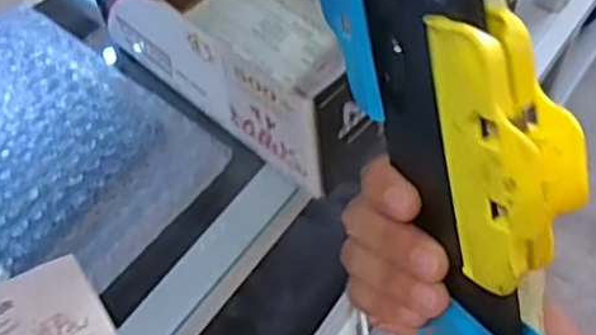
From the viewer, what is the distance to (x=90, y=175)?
0.41 metres

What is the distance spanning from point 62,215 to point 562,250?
723 millimetres

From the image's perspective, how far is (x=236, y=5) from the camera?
46.0cm

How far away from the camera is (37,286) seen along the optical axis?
0.25m

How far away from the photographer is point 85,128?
1.374 ft

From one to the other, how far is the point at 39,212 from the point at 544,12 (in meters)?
0.58

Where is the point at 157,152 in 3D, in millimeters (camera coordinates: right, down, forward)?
(-75, -9, 414)

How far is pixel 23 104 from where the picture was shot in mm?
429

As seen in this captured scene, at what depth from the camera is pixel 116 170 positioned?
407 mm

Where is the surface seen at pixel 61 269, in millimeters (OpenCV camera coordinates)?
(-76, 33, 256)

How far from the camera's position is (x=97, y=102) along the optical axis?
1.408ft

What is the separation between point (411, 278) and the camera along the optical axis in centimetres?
29.5

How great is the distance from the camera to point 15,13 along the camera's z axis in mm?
469

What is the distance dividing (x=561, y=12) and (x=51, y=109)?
56.0cm

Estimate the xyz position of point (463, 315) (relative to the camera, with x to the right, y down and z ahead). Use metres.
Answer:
(0.067, 0.059, 0.286)
